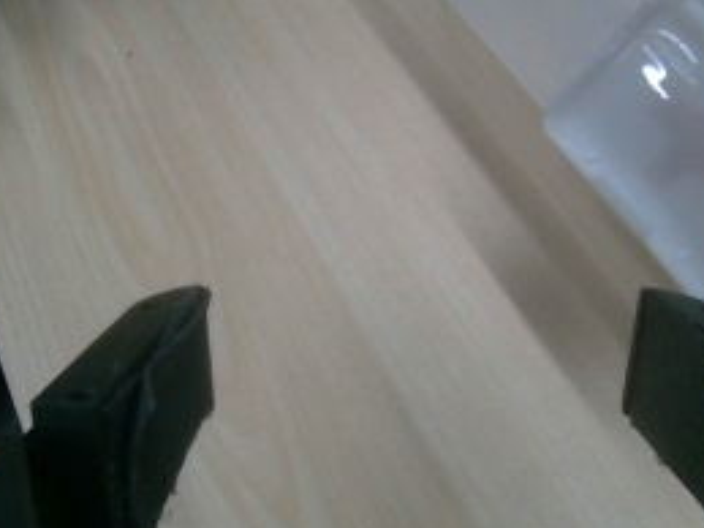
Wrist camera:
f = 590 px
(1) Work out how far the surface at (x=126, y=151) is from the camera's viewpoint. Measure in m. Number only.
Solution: 0.226
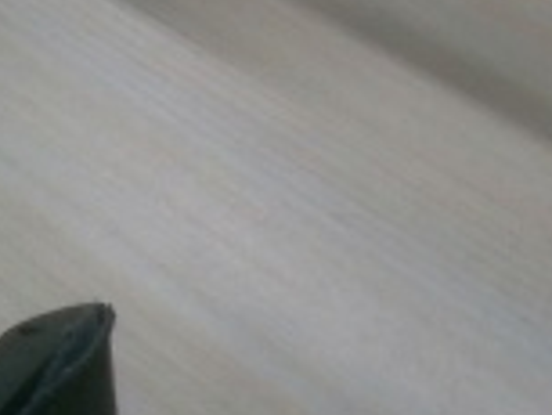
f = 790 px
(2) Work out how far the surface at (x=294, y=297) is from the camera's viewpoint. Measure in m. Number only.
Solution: 0.145
